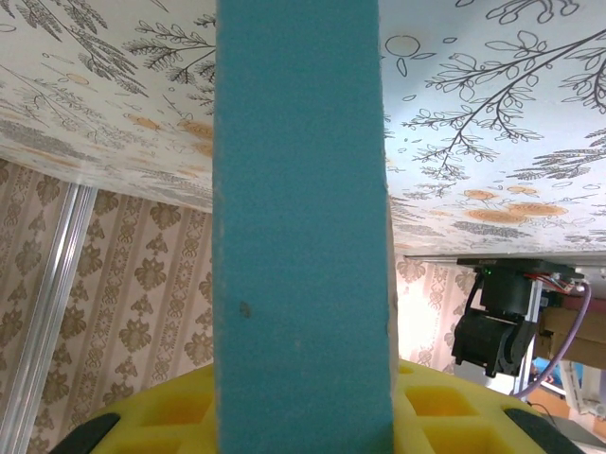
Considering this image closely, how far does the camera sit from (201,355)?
798 mm

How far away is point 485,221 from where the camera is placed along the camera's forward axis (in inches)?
11.24

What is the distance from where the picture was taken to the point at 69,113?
0.746 feet

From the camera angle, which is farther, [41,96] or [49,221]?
[49,221]

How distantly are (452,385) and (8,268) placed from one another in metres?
0.81

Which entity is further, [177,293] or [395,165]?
[177,293]

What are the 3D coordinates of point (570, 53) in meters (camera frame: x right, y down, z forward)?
(0.062, -0.040, 0.085)

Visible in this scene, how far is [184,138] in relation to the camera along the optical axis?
0.23m

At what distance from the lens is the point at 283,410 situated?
0.05m

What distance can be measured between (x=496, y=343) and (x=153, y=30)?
516mm

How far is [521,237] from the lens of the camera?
1.052ft

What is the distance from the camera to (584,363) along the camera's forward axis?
583 millimetres

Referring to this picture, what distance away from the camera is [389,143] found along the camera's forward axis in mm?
166

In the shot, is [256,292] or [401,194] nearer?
[256,292]

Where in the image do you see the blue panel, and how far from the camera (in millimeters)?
(298,218), 54 millimeters

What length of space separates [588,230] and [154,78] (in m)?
0.27

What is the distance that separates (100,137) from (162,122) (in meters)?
0.10

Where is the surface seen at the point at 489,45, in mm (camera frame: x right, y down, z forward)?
(44, -44, 88)
